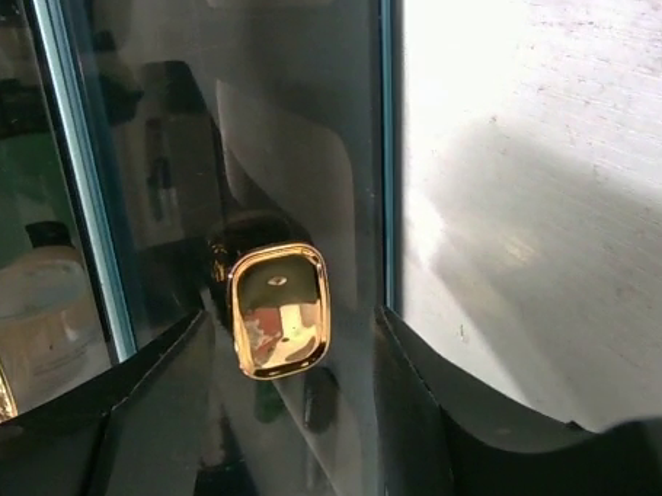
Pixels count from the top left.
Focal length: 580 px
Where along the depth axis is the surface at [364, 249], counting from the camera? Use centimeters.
18.2 cm.
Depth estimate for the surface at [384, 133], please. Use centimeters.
16.1 cm.
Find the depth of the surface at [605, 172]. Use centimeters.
9.7 cm.
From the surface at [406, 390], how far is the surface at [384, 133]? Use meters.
0.087 m.
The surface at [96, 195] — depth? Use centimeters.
13.3 cm.
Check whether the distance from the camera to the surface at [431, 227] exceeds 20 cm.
No.
